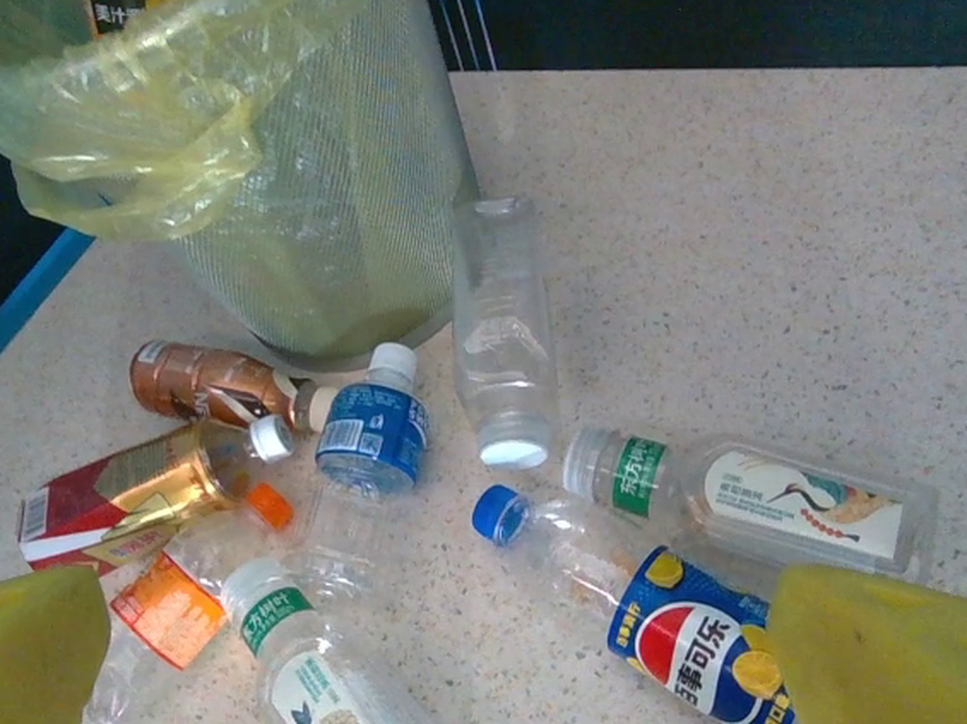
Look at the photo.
Gripper direction (vertical, image) to get away from the blue-labelled bottle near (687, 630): up.
Horizontally, the gripper falls on this side of the white label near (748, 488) in the photo: left
Direction to move the gripper sideways, toward the blue-labelled bottle: right.
